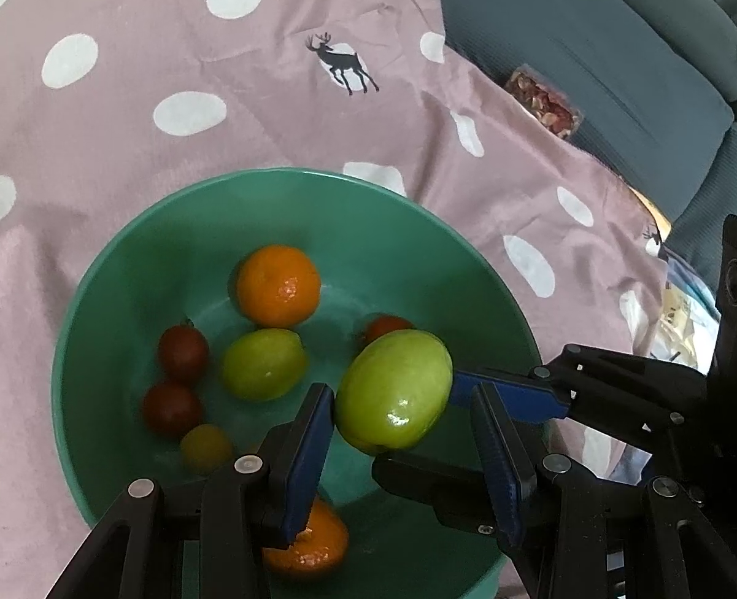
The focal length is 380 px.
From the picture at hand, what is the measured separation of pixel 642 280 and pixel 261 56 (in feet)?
1.75

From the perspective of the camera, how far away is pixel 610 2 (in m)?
0.42

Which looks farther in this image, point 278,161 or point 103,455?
point 278,161

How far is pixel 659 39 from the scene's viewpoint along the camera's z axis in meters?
0.41

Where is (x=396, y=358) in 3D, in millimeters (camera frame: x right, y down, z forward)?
(9, 18, 117)

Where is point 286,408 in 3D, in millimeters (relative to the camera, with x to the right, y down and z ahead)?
(-44, 58, 193)

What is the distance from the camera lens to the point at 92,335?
0.12 metres

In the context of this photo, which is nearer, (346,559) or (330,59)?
(346,559)

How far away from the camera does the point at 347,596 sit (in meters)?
0.12

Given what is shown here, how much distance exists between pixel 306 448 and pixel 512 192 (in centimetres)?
38.5

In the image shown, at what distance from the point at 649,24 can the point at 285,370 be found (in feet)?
2.70

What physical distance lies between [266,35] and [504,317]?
392 millimetres

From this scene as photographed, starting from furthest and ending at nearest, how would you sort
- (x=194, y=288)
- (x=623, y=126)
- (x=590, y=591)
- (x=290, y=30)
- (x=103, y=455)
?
(x=623, y=126)
(x=290, y=30)
(x=194, y=288)
(x=103, y=455)
(x=590, y=591)

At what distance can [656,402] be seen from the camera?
0.377 feet

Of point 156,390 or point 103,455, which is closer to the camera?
point 103,455

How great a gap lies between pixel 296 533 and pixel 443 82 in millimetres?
542

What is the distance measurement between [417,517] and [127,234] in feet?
0.62

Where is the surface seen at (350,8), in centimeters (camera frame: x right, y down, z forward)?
(-3.2, -35.8, 36.6)

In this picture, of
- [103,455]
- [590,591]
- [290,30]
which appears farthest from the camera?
[290,30]

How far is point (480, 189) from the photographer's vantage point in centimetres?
36.7

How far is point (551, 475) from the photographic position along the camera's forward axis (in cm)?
6.9

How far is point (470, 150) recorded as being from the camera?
40.5cm

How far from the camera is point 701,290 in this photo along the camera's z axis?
19.77 inches
